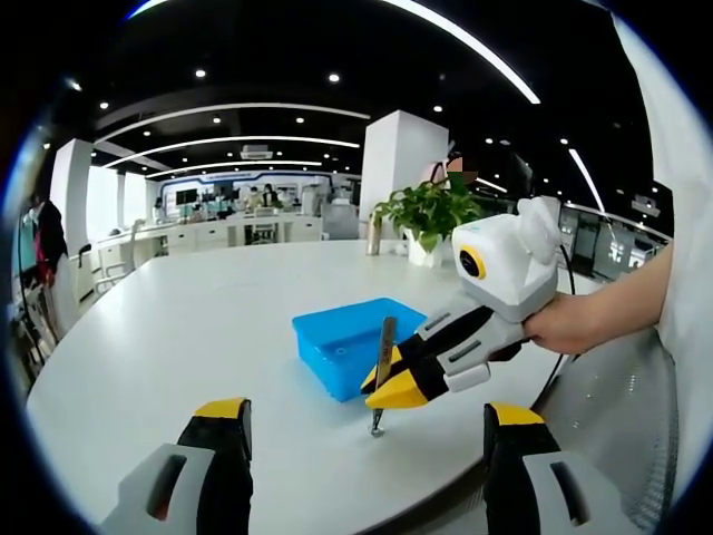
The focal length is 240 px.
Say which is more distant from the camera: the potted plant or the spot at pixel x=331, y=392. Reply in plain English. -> the potted plant
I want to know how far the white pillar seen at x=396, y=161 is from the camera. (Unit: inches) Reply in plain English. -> Maybe 108.4 inches.
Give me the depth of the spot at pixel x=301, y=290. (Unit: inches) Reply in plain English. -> Its depth is about 20.9 inches.
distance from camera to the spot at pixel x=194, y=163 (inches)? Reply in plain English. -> The depth is 151.4 inches.
